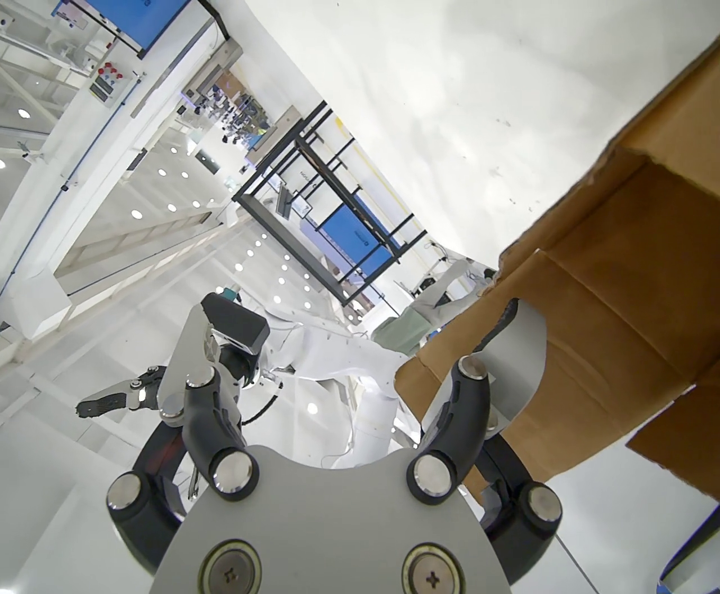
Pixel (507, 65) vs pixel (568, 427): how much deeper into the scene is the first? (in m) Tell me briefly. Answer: It's 0.05m deeper.
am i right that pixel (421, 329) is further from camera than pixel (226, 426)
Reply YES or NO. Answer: YES
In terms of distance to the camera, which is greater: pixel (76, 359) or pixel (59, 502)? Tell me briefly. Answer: pixel (76, 359)
